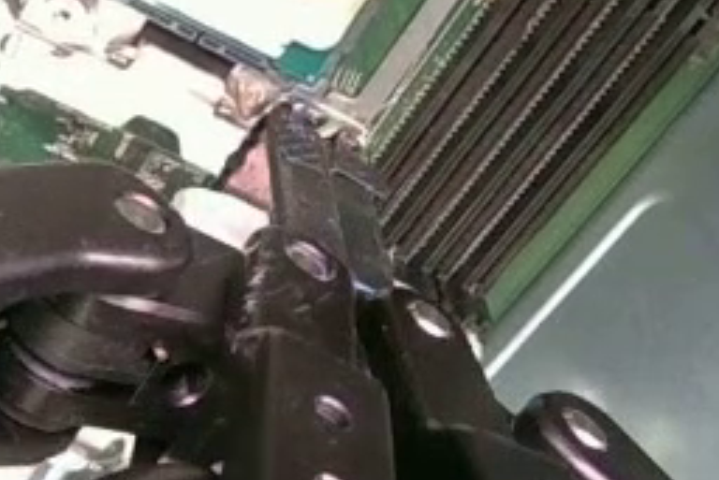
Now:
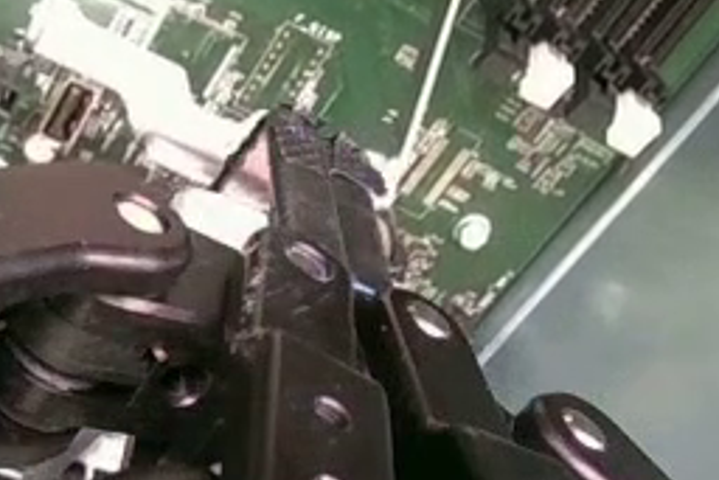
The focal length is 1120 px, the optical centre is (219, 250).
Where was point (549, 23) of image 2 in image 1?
hidden
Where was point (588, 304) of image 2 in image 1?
out of view
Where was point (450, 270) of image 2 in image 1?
hidden
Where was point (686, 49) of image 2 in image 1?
[512, 275]
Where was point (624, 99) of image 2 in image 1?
hidden
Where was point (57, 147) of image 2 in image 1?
out of view
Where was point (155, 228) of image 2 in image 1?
on the gripper
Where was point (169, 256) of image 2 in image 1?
on the gripper
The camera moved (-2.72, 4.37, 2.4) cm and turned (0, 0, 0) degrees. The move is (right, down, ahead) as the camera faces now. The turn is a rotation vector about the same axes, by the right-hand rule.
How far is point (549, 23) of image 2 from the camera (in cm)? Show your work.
Match in image 1: hidden, so can't triangulate
Depth by eye ~ 19.9 cm
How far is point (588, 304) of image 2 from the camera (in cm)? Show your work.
Match in image 1: out of view, so can't triangulate
Depth by eye ~ 22.3 cm
